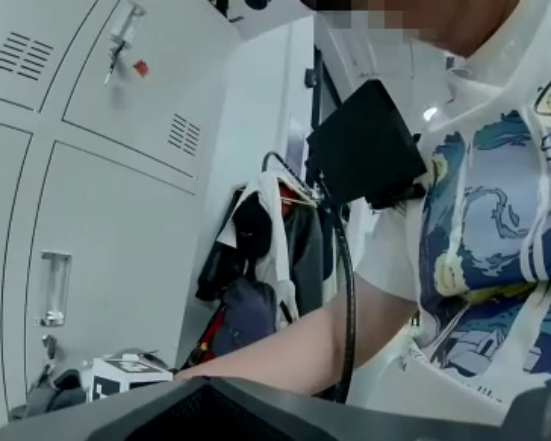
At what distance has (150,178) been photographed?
0.344m

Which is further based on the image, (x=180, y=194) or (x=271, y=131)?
(x=271, y=131)

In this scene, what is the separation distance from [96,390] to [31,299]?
0.157 m

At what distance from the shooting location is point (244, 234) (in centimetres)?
96.3

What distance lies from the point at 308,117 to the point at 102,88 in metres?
2.124

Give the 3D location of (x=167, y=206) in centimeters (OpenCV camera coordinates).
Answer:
(-18.7, -2.9, 37.4)

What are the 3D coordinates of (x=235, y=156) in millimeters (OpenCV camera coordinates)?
(-206, -348, 1241)

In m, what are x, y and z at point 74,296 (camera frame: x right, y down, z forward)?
(-0.274, 0.097, 0.224)

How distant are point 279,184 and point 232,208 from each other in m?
0.277

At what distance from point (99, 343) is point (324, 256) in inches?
45.59

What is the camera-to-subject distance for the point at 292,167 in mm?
1879

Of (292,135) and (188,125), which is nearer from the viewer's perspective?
(188,125)

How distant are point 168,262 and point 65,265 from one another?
7.13 inches

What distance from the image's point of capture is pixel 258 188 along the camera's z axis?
0.986 m

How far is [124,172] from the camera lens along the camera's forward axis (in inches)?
11.92

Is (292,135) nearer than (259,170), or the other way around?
(259,170)

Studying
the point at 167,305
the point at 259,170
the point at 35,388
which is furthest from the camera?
the point at 259,170

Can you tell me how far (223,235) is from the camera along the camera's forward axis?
0.978 meters

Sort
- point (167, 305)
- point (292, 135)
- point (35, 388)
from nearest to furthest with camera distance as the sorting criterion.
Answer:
point (35, 388)
point (167, 305)
point (292, 135)

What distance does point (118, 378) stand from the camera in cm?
14.2

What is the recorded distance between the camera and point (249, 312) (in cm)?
76.2

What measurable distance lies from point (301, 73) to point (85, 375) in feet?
8.305

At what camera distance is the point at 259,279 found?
3.139ft
